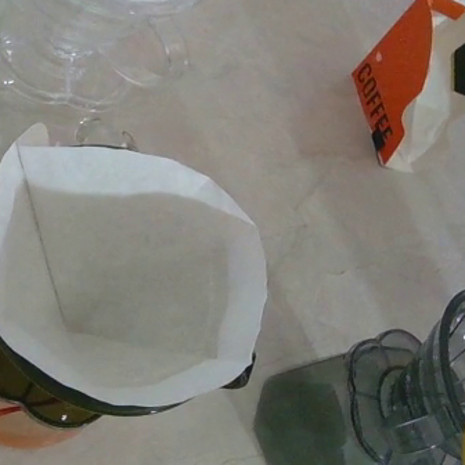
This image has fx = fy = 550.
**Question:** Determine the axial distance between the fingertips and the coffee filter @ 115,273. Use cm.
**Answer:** 13.7

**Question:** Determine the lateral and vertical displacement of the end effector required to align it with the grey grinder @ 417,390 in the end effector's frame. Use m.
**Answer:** right by 0.118 / down by 0.125

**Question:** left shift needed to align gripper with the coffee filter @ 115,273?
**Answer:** Yes

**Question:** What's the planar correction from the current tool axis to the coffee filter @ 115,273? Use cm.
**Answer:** left by 3.2 / down by 5.0

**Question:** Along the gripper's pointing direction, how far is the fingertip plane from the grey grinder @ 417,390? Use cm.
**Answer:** 14.4

